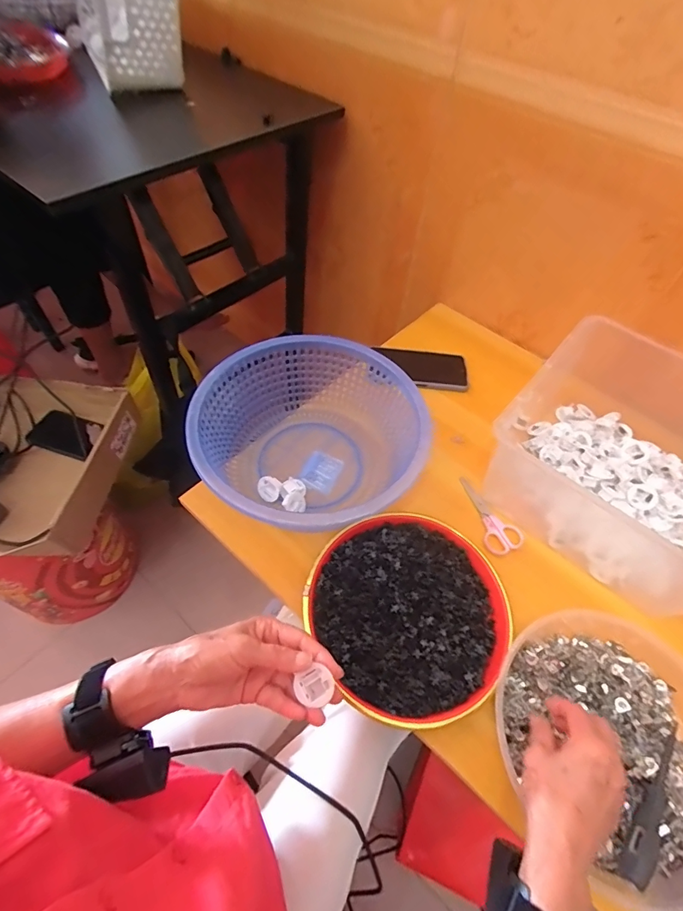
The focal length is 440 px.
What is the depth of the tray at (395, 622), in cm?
48.1
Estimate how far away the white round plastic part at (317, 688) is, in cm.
35.2
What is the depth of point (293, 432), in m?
0.496
